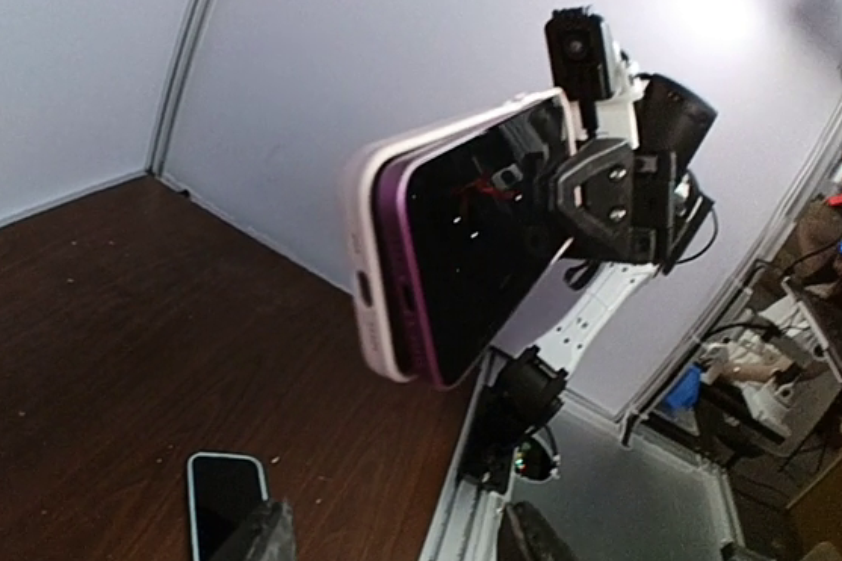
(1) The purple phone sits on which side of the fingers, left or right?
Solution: right
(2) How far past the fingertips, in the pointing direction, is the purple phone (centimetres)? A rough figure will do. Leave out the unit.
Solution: 8
